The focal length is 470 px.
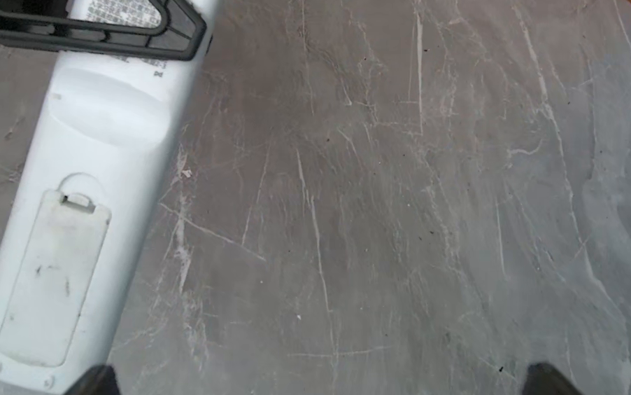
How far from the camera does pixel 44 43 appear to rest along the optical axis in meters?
0.156

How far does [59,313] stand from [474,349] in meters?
0.288

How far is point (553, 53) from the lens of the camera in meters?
0.472

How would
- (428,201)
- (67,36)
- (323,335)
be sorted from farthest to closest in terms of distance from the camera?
(428,201) > (323,335) > (67,36)

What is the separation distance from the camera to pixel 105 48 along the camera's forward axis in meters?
0.161

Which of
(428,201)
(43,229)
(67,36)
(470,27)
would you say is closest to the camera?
(67,36)

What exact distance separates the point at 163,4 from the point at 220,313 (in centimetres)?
24.0

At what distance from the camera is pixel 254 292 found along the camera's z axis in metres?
0.363

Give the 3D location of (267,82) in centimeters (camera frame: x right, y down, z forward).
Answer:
(-4.3, -9.9, 42.0)

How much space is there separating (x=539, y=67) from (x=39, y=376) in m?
0.467

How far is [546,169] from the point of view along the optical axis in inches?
16.75

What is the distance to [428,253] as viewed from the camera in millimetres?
387

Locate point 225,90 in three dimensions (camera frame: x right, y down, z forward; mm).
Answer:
(-80, -91, 413)

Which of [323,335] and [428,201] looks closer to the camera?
[323,335]

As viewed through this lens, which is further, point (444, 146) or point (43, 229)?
point (444, 146)

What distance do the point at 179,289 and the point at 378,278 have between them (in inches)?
5.82

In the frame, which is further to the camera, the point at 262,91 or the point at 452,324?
the point at 262,91

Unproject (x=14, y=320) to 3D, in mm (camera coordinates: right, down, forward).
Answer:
(-110, 40, 185)

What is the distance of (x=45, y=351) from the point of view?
0.620ft

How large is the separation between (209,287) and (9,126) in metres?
0.204

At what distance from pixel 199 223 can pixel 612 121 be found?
0.400 m

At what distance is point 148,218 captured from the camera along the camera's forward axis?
190 mm

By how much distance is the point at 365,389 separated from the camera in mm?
351
